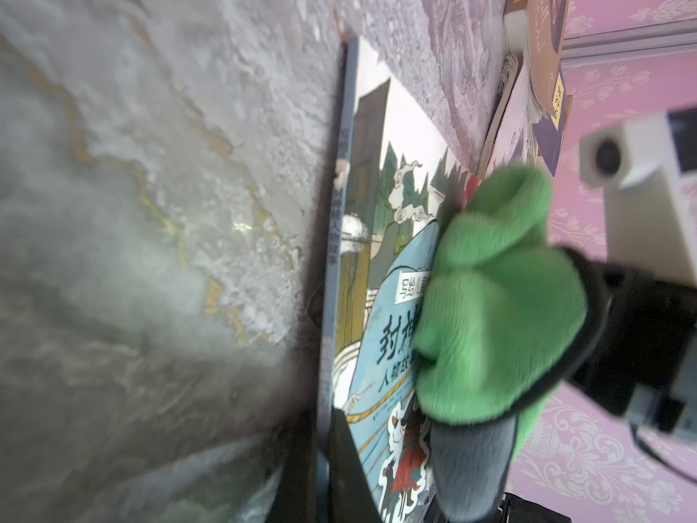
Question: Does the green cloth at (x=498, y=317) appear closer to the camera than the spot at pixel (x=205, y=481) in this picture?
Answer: Nope.

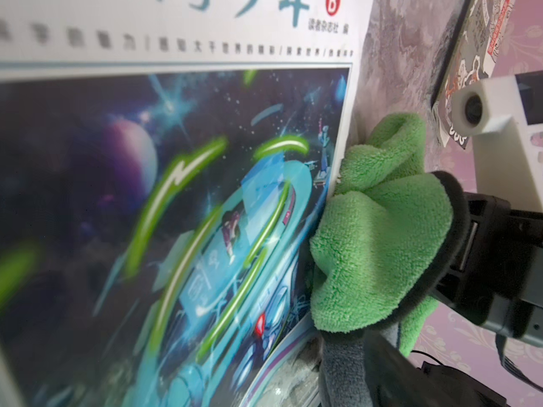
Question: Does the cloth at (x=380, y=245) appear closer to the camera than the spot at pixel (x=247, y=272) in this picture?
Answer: Nope.

